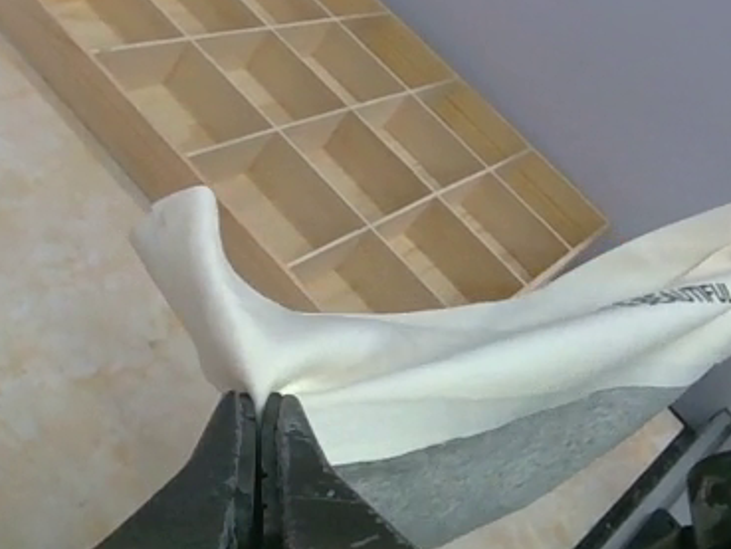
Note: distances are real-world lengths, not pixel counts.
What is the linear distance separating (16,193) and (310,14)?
1.410 ft

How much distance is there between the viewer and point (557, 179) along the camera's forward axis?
0.908 m

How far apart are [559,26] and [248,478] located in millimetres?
868

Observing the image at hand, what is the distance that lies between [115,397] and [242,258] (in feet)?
0.461

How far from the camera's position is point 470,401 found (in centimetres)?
19.9

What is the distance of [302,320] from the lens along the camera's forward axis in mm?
169

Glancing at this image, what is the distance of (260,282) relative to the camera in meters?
0.581

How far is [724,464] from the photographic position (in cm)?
55.8

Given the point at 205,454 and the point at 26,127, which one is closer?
the point at 205,454

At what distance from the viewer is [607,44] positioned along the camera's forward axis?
877 mm

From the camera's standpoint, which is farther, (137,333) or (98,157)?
(98,157)

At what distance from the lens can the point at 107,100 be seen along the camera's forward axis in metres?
0.607

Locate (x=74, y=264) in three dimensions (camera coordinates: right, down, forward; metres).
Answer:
(-0.189, -0.007, 0.536)

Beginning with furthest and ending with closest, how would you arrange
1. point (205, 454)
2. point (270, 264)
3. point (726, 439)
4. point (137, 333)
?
point (726, 439), point (270, 264), point (137, 333), point (205, 454)

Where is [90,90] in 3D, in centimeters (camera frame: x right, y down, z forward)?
(-20.4, -13.6, 61.4)

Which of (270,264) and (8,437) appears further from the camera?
(270,264)

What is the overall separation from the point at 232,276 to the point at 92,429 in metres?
0.336

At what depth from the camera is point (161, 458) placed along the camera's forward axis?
0.479m

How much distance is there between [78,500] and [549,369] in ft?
1.007

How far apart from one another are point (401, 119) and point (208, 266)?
2.345 feet

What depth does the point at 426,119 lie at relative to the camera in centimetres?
85.0

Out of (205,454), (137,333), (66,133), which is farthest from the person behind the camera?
(66,133)

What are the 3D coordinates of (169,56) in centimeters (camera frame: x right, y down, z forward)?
(-16.3, -18.0, 69.7)
